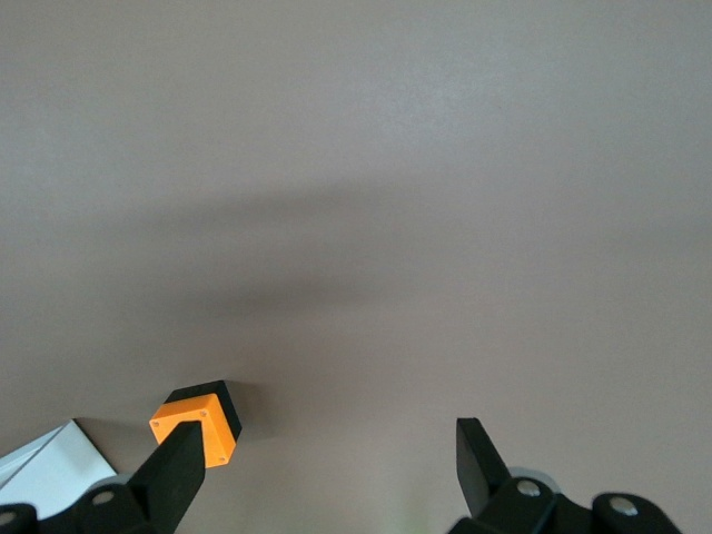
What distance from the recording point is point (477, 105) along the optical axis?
44.5 cm

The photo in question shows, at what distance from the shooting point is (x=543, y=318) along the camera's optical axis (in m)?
0.51

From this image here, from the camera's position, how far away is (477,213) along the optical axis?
1.565ft

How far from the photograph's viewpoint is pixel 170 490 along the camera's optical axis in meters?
0.13

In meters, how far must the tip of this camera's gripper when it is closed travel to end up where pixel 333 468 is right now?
0.46

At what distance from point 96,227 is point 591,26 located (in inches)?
22.43

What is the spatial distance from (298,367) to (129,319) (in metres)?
0.21

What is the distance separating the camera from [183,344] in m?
0.53

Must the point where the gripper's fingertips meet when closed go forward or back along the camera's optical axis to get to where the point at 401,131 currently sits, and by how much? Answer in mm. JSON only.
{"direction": "forward", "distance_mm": 291}

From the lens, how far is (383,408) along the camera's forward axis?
0.55 meters

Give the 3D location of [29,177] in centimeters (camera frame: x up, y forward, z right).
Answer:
(10.2, 47.5, -36.7)

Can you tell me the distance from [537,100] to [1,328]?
2.229ft

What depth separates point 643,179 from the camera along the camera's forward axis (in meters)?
0.46

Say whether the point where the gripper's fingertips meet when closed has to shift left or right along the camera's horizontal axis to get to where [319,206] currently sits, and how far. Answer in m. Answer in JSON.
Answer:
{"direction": "left", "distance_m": 0.032}

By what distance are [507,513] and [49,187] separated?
0.56 meters

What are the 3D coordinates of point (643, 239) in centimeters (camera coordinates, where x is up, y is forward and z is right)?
(3.3, 48.2, 32.2)

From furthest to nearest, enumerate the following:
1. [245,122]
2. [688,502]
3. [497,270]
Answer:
[688,502] > [497,270] > [245,122]

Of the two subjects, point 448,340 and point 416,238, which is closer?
point 416,238

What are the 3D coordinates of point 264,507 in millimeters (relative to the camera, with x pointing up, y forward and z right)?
(-335, 598, -132)

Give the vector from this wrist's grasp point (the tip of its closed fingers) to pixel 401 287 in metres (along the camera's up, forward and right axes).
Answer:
(0.038, 0.340, 0.060)

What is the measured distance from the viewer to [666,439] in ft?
1.82

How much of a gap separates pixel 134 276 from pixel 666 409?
68.1cm

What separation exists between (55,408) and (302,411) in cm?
32.5

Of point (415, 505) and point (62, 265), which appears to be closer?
point (62, 265)

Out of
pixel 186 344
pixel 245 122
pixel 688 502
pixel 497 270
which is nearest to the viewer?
pixel 245 122

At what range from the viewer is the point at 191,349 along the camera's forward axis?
0.53 meters

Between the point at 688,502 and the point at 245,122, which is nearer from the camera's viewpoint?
the point at 245,122
